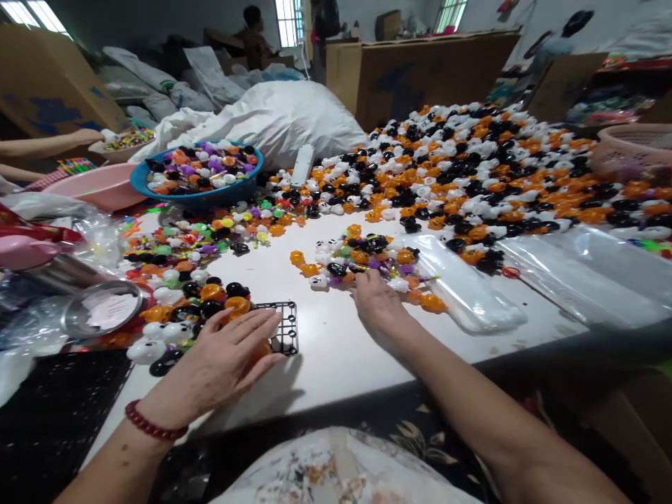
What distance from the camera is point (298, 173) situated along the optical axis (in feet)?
2.451

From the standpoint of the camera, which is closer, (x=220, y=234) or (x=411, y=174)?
(x=220, y=234)

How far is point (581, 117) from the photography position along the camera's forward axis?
2.599 meters

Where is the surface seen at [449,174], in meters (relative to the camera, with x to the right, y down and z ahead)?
(0.347, -0.322, 0.740)

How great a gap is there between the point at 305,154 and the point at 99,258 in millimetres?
720

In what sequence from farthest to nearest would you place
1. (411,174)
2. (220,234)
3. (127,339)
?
(411,174)
(220,234)
(127,339)

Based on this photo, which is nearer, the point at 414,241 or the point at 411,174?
the point at 414,241

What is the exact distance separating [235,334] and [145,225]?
27.52 inches

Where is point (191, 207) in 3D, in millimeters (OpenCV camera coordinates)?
(-438, -180, 625)

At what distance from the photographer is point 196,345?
9.52 inches

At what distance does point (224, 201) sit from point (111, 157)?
0.930m

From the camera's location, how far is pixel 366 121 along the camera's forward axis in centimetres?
100.9

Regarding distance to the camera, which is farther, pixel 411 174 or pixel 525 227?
pixel 411 174

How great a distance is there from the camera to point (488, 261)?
526 mm

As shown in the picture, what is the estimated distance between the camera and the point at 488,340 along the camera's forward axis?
0.417 m

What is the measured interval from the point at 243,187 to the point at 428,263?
0.569 m

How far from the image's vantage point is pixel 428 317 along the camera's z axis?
0.455 m

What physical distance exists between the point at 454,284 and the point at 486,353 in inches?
6.30

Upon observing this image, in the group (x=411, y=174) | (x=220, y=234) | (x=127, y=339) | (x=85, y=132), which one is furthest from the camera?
(x=85, y=132)

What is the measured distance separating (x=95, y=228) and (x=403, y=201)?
2.954 ft

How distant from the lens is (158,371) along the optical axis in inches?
9.88

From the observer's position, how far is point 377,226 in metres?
0.668

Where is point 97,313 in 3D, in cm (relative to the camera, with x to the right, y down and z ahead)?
(-47.3, 16.3, 38.6)
